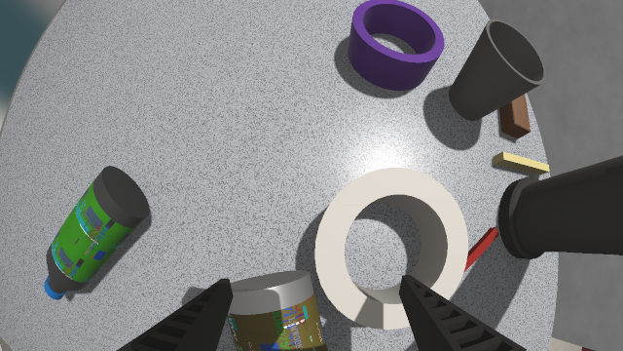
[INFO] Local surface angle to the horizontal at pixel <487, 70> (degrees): 84 degrees
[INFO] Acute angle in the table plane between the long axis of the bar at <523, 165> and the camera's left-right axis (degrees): 8 degrees
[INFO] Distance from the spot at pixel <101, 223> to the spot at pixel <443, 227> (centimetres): 27.1cm
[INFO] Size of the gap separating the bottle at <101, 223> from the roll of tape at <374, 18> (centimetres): 25.1cm
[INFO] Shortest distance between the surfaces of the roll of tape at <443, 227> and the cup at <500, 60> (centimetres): 10.2cm
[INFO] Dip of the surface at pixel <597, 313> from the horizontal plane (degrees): 90 degrees
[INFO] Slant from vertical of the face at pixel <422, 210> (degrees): 0 degrees
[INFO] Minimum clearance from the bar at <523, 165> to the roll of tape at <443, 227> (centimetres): 10.0cm
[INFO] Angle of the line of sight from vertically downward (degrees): 13 degrees
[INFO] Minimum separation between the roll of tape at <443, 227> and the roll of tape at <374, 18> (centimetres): 9.8cm
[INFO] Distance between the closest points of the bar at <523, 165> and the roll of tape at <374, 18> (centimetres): 11.4cm
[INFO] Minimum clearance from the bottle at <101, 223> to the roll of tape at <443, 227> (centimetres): 15.2cm
